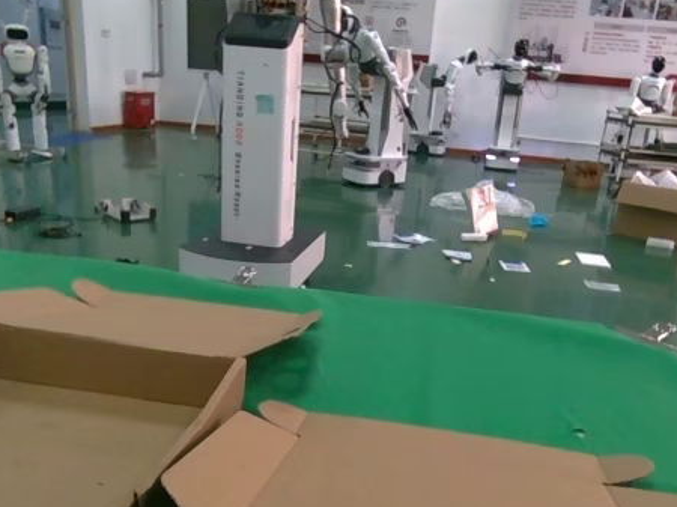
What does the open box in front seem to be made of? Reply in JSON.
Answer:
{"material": "cardboard"}
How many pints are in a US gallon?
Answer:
There are 8 pints in a US gallon.
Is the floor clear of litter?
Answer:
No, it's littered.
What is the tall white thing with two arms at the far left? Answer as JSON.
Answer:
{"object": "humanoid robot"}
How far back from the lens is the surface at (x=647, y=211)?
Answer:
14.7 ft
